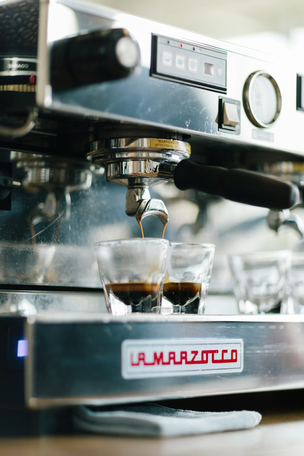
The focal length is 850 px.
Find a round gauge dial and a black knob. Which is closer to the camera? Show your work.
Round gauge dial: at (261, 99), depth ≈ 90.1 cm
Black knob: at (93, 58), depth ≈ 70.9 cm
Comparison: 70.9 < 90.1
Answer: black knob
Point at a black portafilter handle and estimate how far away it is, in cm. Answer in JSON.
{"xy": [236, 185], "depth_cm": 79.8}
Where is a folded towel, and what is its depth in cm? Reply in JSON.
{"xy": [160, 421], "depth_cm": 73.7}
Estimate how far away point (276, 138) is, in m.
0.915
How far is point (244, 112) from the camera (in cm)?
87.6
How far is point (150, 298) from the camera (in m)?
0.805
